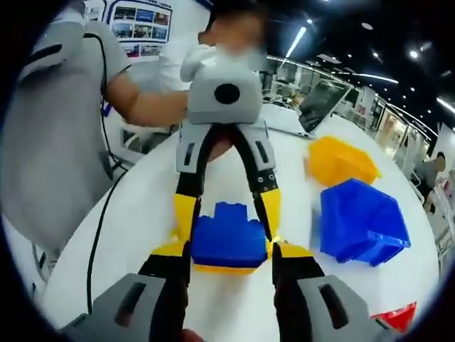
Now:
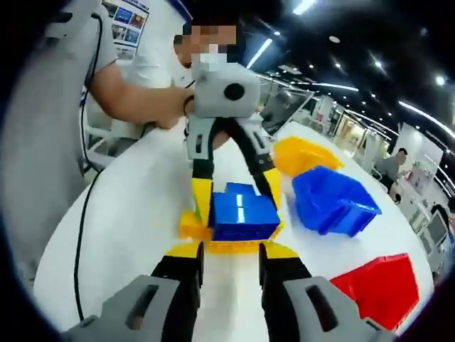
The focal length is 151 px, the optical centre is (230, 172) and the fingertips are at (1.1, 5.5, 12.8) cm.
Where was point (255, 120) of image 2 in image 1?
[260, 127]
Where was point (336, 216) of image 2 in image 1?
[358, 248]
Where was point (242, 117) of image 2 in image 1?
[243, 123]
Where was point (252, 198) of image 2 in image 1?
[240, 225]
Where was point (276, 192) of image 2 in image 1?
[274, 218]
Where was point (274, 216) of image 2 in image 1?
[261, 249]
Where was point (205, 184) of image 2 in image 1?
[187, 202]
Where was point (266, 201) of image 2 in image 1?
[258, 229]
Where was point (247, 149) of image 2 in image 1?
[248, 162]
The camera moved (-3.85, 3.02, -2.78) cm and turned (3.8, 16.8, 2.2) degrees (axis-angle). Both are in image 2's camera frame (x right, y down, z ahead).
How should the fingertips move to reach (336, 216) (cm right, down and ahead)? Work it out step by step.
Match in image 1: (358, 248)
Lens distortion: too large to triangulate
Depth by eye ≈ 18.3 cm
Right of the camera ≈ 16.4 cm
Down from the camera ≈ 6.9 cm
From the fingertips = (right, down, depth) − fingertips = (16.4, 6.9, 18.3) − (1.1, 5.5, 12.8) = (15.3, 1.4, 5.5) cm
Between the fingers? no
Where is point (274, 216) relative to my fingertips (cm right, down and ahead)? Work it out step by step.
Match in image 1: (261, 249)
Lens distortion: too large to triangulate
Depth by eye ≈ 13.6 cm
Right of the camera ≈ 4.2 cm
Down from the camera ≈ 4.2 cm
From the fingertips = (right, down, depth) − fingertips = (4.2, 4.2, 13.6) − (1.1, 5.5, 12.8) = (3.1, -1.3, 0.8) cm
Between the fingers? maybe
